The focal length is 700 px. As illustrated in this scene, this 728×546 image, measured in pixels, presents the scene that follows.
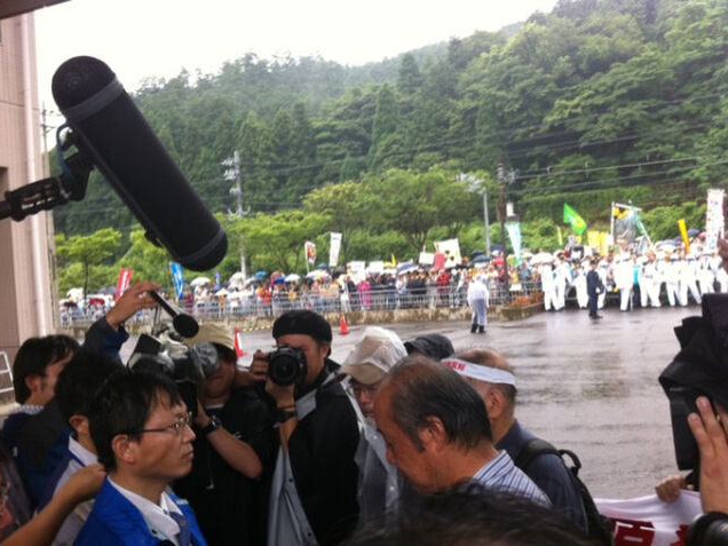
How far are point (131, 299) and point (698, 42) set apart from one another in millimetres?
10251

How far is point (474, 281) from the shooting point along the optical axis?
43.3ft

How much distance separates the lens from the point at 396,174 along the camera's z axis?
62.3ft

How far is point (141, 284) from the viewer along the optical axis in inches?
86.3

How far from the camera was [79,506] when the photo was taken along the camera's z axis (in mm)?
1505

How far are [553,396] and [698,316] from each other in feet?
21.1

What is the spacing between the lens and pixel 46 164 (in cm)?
532

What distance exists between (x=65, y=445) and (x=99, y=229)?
12.7 meters

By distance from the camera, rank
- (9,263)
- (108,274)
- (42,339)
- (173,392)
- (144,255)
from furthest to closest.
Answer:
1. (108,274)
2. (144,255)
3. (9,263)
4. (42,339)
5. (173,392)

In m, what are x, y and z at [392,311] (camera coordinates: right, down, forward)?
(0.59, 0.81, 14.72)

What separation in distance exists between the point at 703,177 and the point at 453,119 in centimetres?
591

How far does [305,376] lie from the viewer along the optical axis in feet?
6.18

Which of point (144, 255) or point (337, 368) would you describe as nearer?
point (337, 368)

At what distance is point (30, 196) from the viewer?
7.61ft

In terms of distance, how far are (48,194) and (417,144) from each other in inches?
531

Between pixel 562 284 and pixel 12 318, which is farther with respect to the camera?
pixel 562 284

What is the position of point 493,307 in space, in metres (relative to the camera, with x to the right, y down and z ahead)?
(2.77, 0.73, 14.97)

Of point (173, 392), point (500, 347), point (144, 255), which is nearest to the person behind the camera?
point (173, 392)

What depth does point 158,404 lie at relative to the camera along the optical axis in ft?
4.81

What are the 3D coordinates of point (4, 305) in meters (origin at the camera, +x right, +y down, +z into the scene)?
(-2.67, 0.24, 5.20)

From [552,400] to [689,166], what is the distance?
1097 cm

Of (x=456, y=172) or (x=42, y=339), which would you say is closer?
(x=42, y=339)

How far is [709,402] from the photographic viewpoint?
1.07 meters
